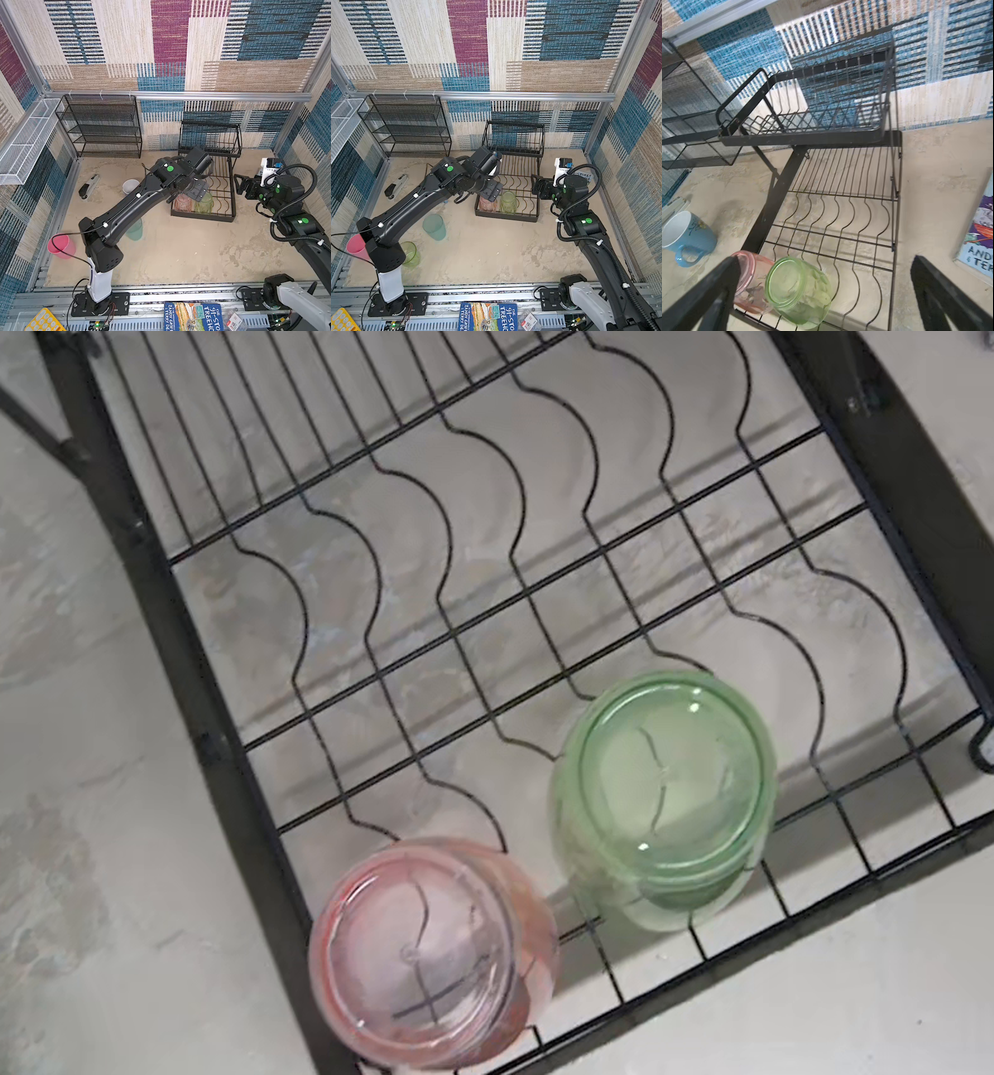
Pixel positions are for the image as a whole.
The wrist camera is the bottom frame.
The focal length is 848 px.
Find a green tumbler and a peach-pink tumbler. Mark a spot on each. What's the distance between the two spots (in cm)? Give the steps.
Green tumbler: at (665, 792), depth ≈ 25.2 cm
Peach-pink tumbler: at (426, 951), depth ≈ 25.3 cm
Gap in the image plane ≈ 8.4 cm
Depth gap = 25.3 - 25.2 = 0.1 cm
Straight-line distance = √(gap in the image plane² + depth gap²) = √(8.4² + 0.1²) = 8.4 cm
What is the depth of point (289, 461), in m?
0.394
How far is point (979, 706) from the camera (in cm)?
33.3
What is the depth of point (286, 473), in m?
0.394
